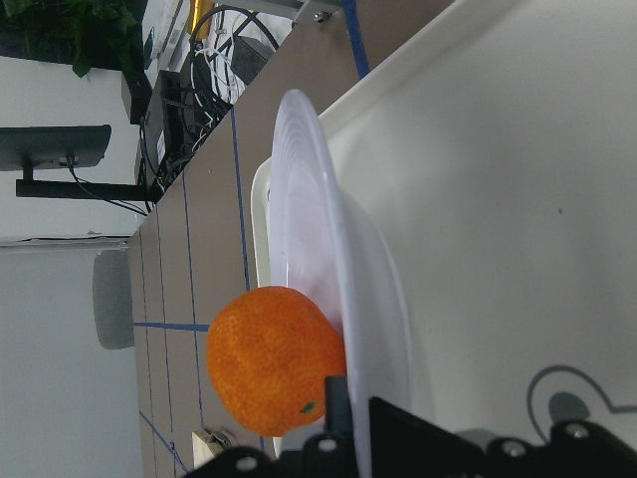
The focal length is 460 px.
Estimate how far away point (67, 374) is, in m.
1.986
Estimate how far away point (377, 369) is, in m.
0.183
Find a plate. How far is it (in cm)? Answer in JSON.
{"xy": [319, 248], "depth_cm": 25.3}
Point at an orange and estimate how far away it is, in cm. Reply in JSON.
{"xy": [275, 348], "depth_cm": 19.1}
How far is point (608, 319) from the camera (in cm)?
15.9
